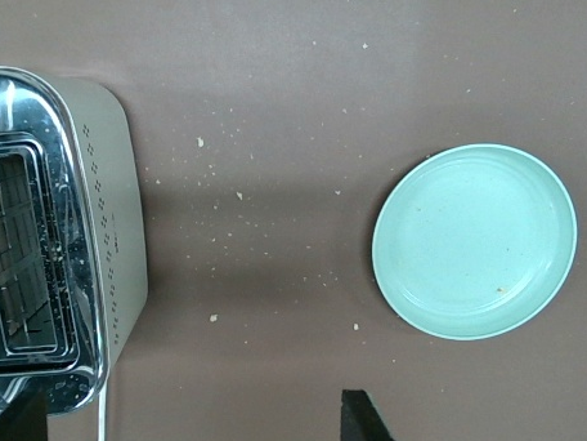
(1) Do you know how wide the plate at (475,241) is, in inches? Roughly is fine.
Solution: 8 inches wide.
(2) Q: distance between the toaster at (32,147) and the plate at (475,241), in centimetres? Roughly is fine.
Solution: Approximately 42 centimetres.
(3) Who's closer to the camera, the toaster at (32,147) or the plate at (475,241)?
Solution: I'd say the toaster.
